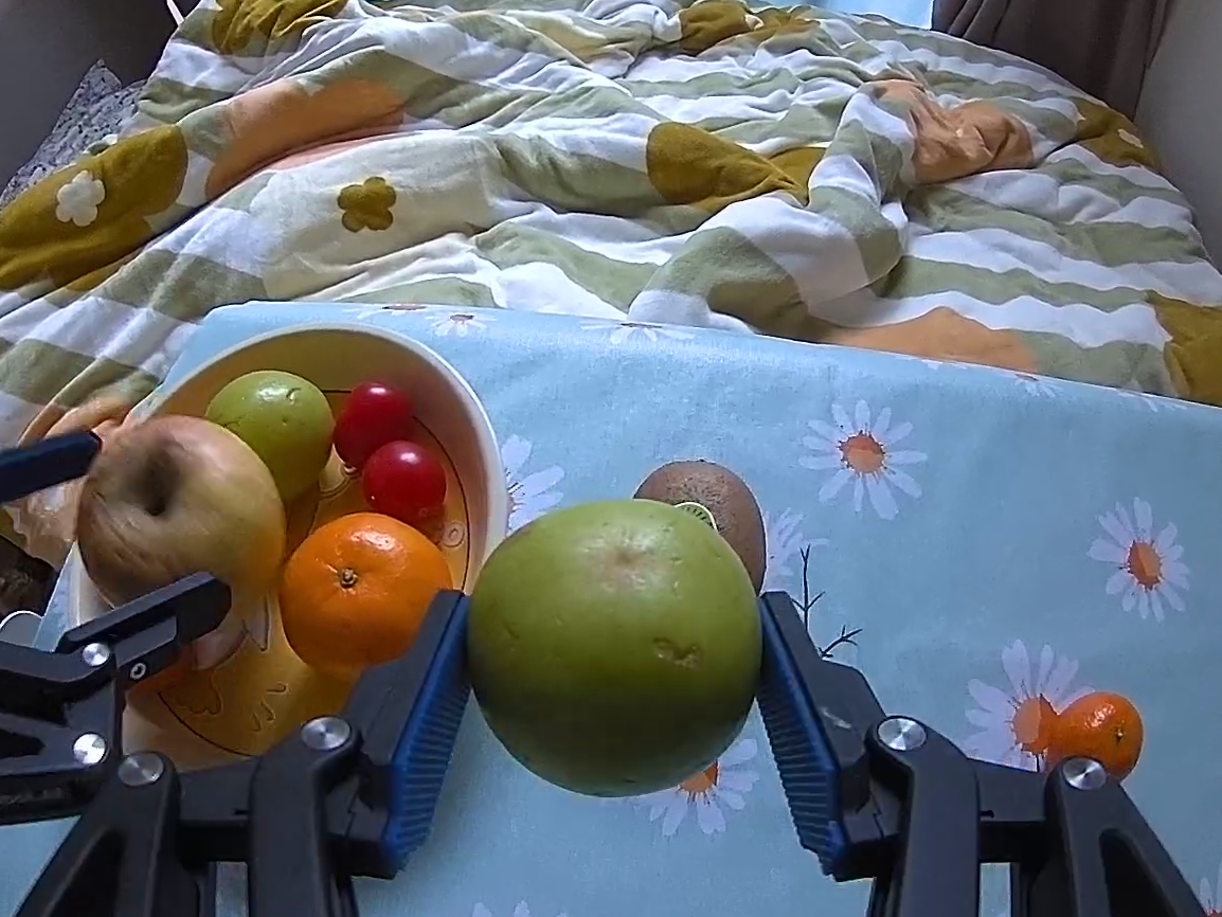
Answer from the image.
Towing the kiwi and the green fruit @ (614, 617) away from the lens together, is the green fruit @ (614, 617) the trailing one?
Yes.
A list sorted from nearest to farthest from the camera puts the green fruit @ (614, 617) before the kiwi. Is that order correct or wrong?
Correct.
